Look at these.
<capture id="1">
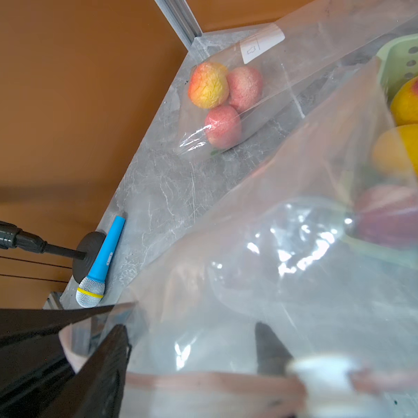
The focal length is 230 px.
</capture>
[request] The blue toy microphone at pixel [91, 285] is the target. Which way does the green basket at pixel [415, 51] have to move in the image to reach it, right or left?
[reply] Left
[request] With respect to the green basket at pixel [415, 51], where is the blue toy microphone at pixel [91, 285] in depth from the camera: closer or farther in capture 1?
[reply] Farther
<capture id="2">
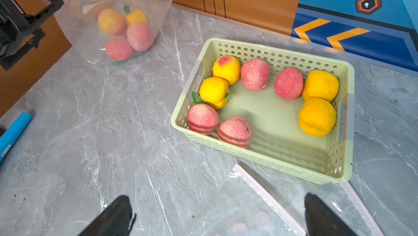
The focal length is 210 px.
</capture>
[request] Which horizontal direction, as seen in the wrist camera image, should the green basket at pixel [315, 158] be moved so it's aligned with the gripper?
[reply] Left
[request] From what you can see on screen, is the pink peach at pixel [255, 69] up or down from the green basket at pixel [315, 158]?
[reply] Up
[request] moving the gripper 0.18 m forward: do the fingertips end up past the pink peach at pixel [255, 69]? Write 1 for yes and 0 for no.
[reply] 0
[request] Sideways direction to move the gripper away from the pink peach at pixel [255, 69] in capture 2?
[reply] Left
